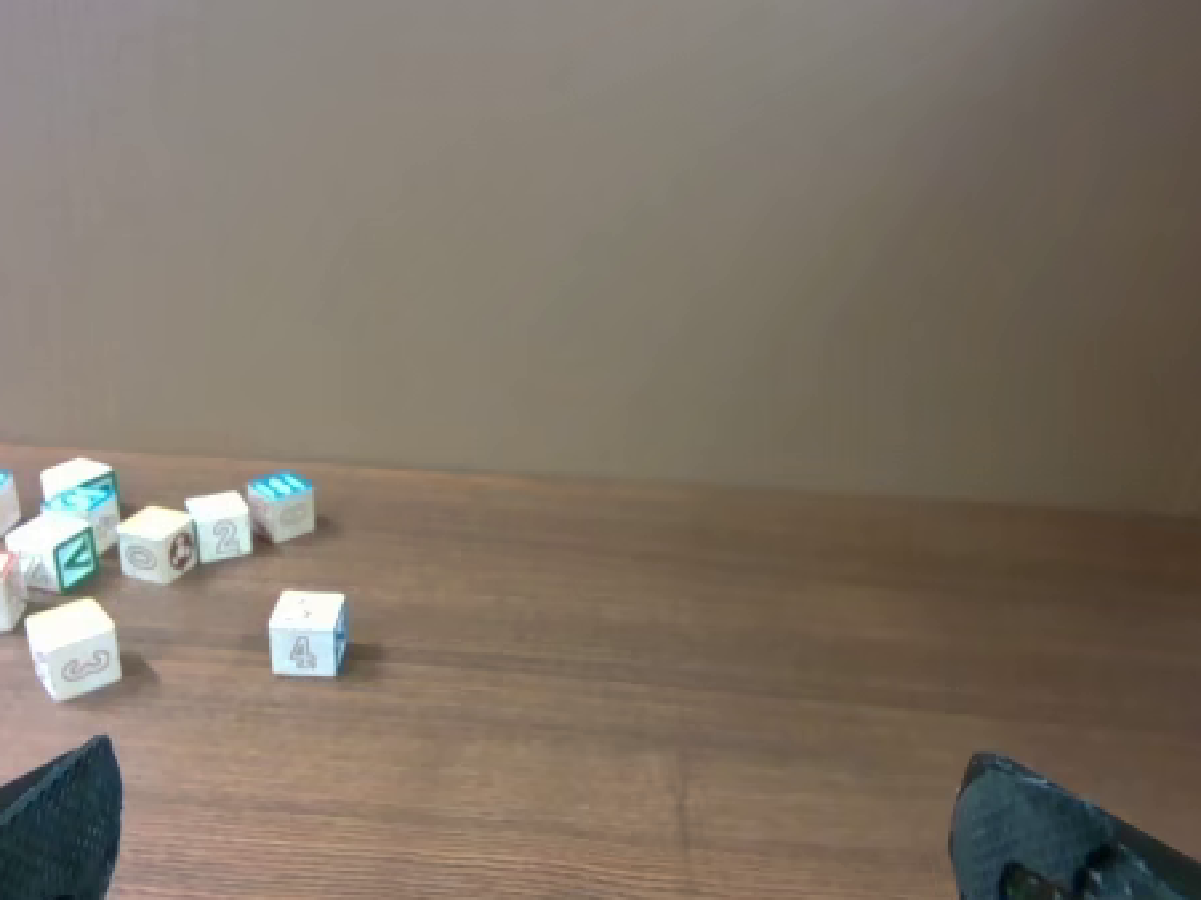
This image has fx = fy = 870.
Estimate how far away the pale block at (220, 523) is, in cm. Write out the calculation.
Actual size ≈ 3.9 cm
Opposite edges: (214, 493), (227, 558)
Apparent size = √((227 - 214)² + (558 - 493)²) = 66 px
Depth = focal length · actual size / apparent size = 870 · 3.9 / 66 = 51.4 cm
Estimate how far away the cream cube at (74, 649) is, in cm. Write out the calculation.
Actual size ≈ 4.1 cm
Opposite edges: (61, 605), (88, 692)
Apparent size = √((88 - 61)² + (692 - 605)²) = 91 px
Depth = focal length · actual size / apparent size = 870 · 4.1 / 91 = 39.2 cm
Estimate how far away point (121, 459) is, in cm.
62.1
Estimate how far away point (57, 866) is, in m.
0.083
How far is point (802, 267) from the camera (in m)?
0.580
